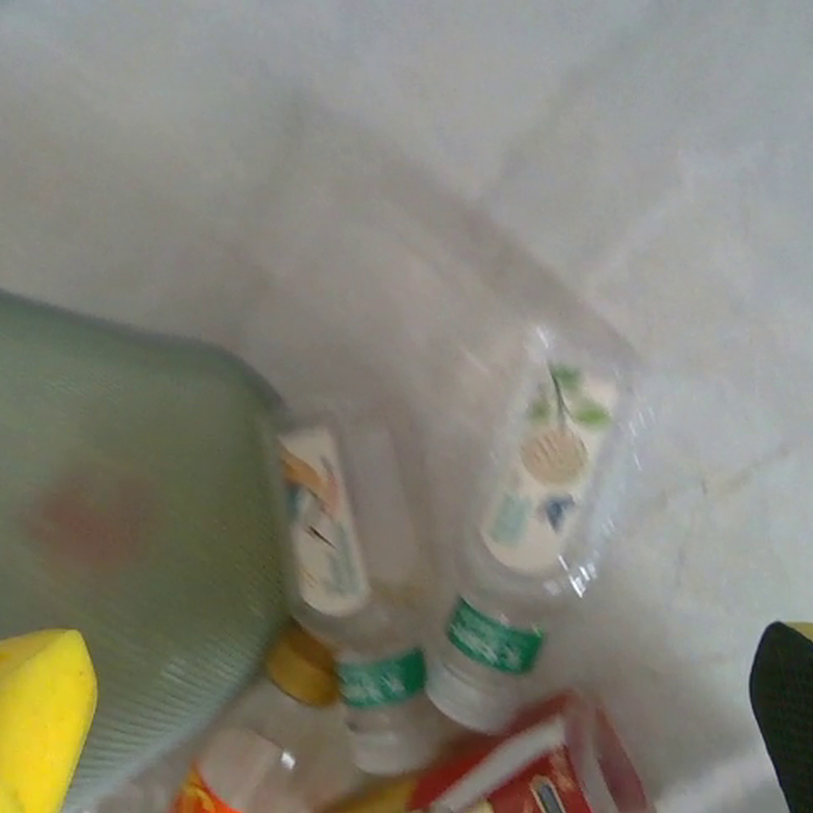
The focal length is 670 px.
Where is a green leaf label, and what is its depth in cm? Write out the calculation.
Position in the image: (391, 679)
Edges: (339, 688), (424, 672)
Span in pixels = √((424 - 339)² + (688 - 672)²) = 86 px
Real span ≈ 3.8 cm
Distance from the camera = focal length · real span / span in pixels = 670 · 3.8 / 86 = 29.6 cm
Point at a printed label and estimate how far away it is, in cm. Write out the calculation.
Position in the image: (335, 586)
Edges: (298, 431), (340, 614)
Span in pixels = √((340 - 298)² + (614 - 431)²) = 188 px
Real span ≈ 8.0 cm
Distance from the camera = focal length · real span / span in pixels = 670 · 8.0 / 188 = 28.5 cm
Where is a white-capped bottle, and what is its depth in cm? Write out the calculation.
Position in the image: (538, 530)
Edges: (473, 729), (594, 359)
Span in pixels = √((594 - 473)² + (729 - 359)²) = 389 px
Real span ≈ 15.9 cm
Distance from the camera = focal length · real span / span in pixels = 670 · 15.9 / 389 = 27.4 cm
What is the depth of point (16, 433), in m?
0.209
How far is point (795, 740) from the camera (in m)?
0.084
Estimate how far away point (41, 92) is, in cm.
44.1
